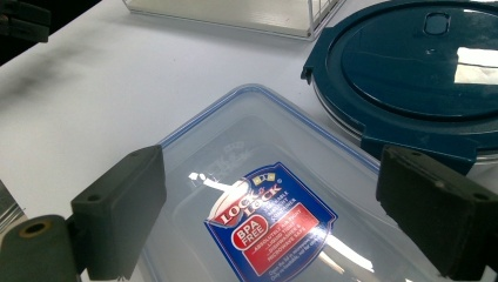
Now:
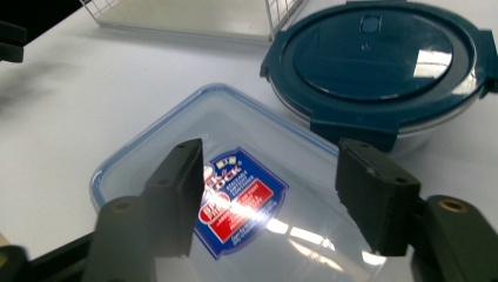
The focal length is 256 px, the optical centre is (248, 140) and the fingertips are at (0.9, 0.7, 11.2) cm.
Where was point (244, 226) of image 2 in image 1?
[284, 258]
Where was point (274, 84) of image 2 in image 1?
[318, 89]
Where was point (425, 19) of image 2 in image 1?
out of view
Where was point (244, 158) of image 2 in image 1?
[285, 175]
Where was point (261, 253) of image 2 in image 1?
out of view
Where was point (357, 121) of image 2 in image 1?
[421, 142]
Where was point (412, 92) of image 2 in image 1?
[493, 112]
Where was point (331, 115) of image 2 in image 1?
[389, 133]
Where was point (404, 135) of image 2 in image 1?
[481, 163]
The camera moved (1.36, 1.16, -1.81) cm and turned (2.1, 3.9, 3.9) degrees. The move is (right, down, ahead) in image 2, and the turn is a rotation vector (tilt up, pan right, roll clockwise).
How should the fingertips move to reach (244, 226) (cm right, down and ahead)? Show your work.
In image 1: (284, 258)
Lens distortion: small
Corrected for the turn = (284, 258) rotated by (-2.1, -3.9, -3.9) degrees = (275, 266)
Shift in y = 266 − 226 = 40 px
Pixels from centre = 266 − 140 = 126 px
Depth = (focal length × move down − pixels from centre × move ahead) ÷ shift = (256 × 1.16 − 126 × (-1.81)) ÷ 40 = (296.96 − (-228.06)) ÷ 40 = 525.02 ÷ 40 = 13.1 cm
Right of the camera = (x − centre x) × depth ÷ focal length = (244 − 248) × 13.1 ÷ 256 = -0.2 cm
Down from the camera = (y − centre y) × depth ÷ focal length = (226 − 140) × 13.1 ÷ 256 = 4.4 cm
From the fingertips = (right, down, depth) − fingertips = (-0.2, 4.4, 13.1) − (0.9, 0.7, 11.2) = (-1.1, 3.7, 1.9) cm
Between the fingers? no
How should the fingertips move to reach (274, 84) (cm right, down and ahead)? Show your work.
In image 1: (318, 89)
Lens distortion: small
Corrected for the turn = (318, 89) rotated by (-2.1, -3.9, -3.9) degrees = (296, 95)
Shift in x = 296 − 274 = 22 px
Pixels from centre = 296 − 248 = 48 px
Depth = (focal length × move right − pixels from centre × move ahead) ÷ shift = (256 × 1.36 − 48 × (-1.81)) ÷ 22 = (348.16 − (-86.88)) ÷ 22 = 435.04 ÷ 22 = 19.8 cm
Right of the camera = (x − centre x) × depth ÷ focal length = (274 − 248) × 19.8 ÷ 256 = 2.0 cm
Down from the camera = (y − centre y) × depth ÷ focal length = (84 − 140) × 19.8 ÷ 256 = -4.3 cm
From the fingertips = (right, down, depth) − fingertips = (2.0, -4.3, 19.8) − (0.9, 0.7, 11.2) = (1.1, -5.0, 8.6) cm
Between the fingers? no
